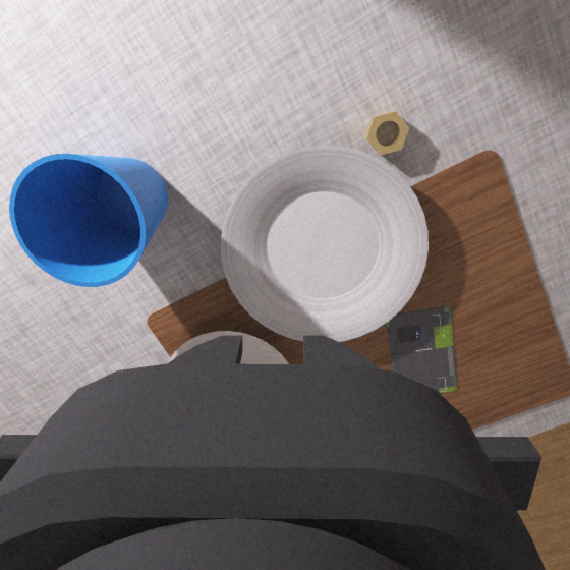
the nut at 398,138 to the plate at 324,243 dist (centimetres): 9.3
the card at 424,347 z-depth (centimetres): 37.6
sensor-to-cup at 87,215 distance (centimetres): 32.2
the nut at 398,138 distance from viewpoint (centimetres): 30.2
the plate at 324,243 observed depth (centimetres): 34.1
